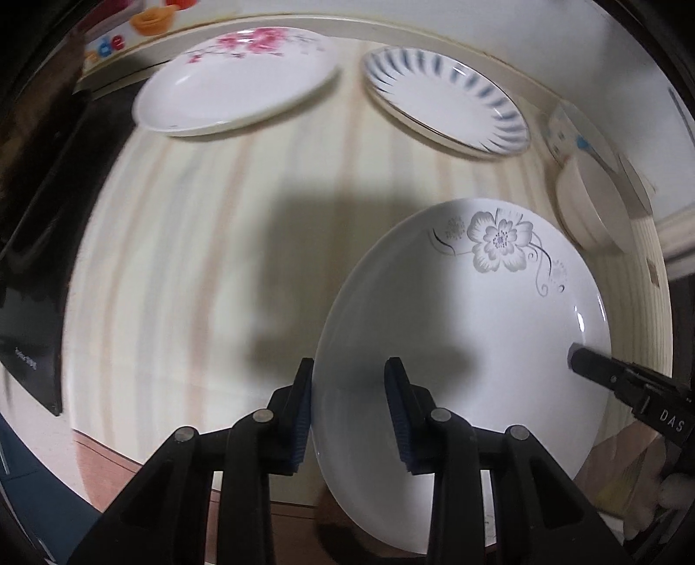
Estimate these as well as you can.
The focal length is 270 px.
What's the distance from my viewpoint to pixel 205,265? (Unit: inches) Answer: 8.1
depth from camera for the pink-blossom plate near 235,83
(Unit: inches) Answer: 9.8
i need the depth for the blue-striped plate near 448,100
(Unit: inches) Answer: 11.3
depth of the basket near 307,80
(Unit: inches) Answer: basket not visible
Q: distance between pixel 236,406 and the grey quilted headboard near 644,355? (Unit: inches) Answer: not visible
From this vantage point, how far off is the striped tabletop near 196,244? (Unit: inches) Answer: 8.2
What's the z-distance of pixel 202,110 from the camera? (Unit: inches) Answer: 9.3
